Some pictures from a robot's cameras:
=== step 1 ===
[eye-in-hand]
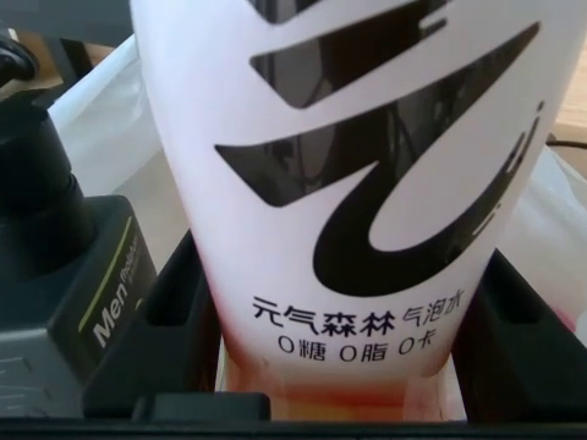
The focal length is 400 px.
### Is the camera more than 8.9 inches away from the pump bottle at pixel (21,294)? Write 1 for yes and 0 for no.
0

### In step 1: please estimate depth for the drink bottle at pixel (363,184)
2.2 inches.

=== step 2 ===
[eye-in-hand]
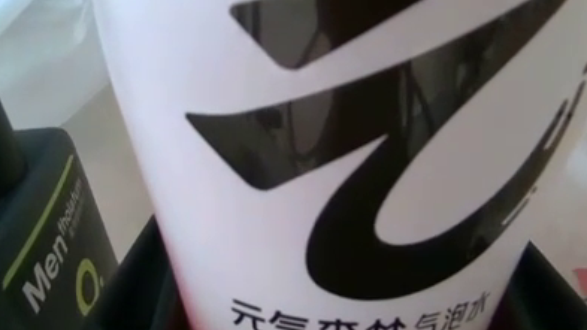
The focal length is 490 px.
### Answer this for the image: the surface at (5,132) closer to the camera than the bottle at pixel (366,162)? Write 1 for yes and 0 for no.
0

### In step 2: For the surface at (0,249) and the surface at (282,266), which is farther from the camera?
The surface at (0,249).

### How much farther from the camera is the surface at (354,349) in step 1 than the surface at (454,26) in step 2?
1.1 inches.

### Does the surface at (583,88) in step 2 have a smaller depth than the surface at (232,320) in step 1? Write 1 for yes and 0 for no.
1

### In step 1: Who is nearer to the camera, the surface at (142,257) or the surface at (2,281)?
The surface at (2,281).

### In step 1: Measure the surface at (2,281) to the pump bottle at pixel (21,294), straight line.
0.3 inches.

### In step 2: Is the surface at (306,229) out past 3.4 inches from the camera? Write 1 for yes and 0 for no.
0

